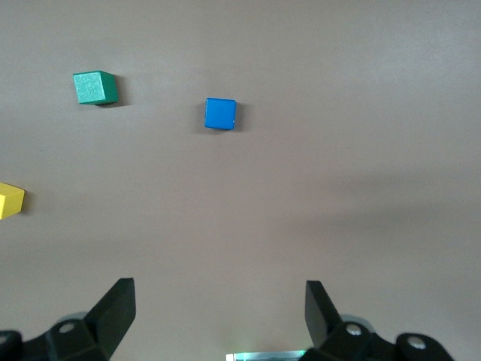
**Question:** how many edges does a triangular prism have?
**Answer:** A triangular prism has nine edges.

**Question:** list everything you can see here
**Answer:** Two black gripper fingers, a teal block, a blue block, part of a yellow block, and a shiny teal and white object at the bottom edge, all on a plain grey surface.

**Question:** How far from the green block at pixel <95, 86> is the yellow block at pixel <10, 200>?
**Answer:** 277 mm.

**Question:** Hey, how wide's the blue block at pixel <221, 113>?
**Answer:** 52 mm.

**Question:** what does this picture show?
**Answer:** A view past a robot gripper's two black fingers at a few colored blocks spread out on a grey surface.

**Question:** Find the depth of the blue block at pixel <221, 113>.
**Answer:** 487 mm.

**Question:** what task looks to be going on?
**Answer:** Probably picking up or sorting blocks

